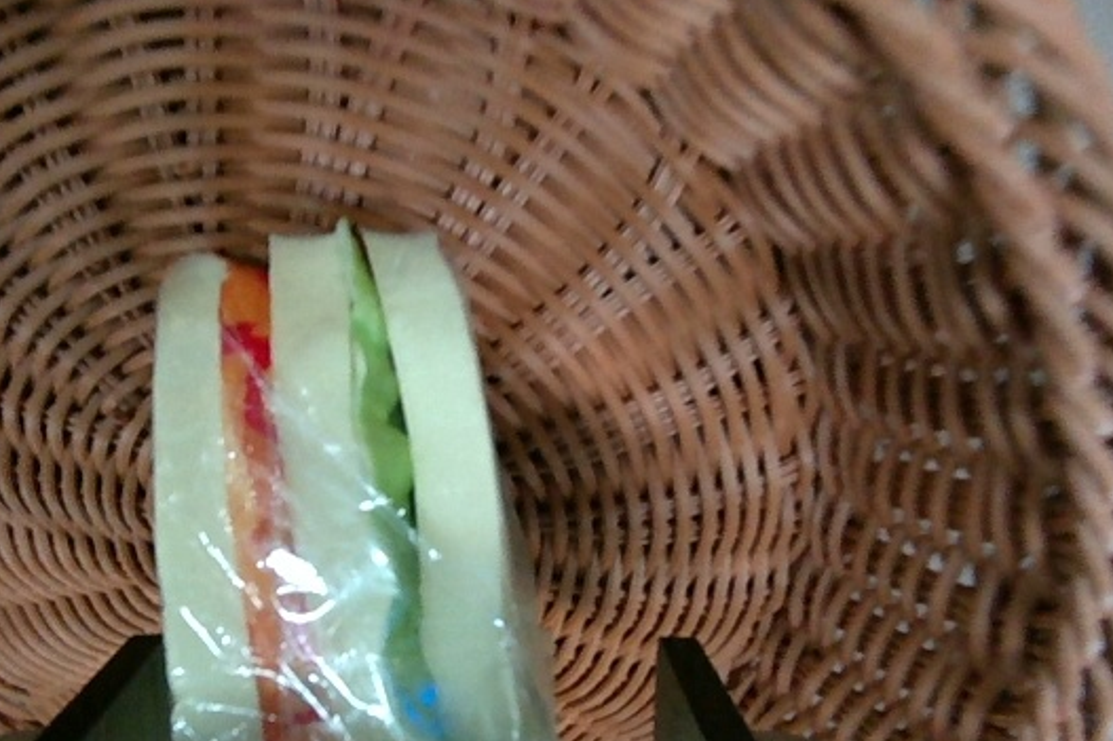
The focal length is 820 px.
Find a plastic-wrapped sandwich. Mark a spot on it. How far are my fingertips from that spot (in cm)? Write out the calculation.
Where the fingertips would meet: pixel (422, 649), depth: about 16.3 cm
Plastic-wrapped sandwich: pixel (341, 568), depth: about 11.4 cm
Forward = object depth - fingertip depth = 11.4 - 16.3 = -4.9 cm
Right of the fingertips: about -0.8 cm
Down from the fingertips: about -2.7 cm
Straight-line distance = sqrt(forward^2 + right^2 + down^2) = sqrt((-4.9)^2 + (-0.8)^2 + (-2.7)^2) = 5.7 cm
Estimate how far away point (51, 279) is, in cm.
15.6
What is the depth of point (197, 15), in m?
0.134
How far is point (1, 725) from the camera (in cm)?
21.3
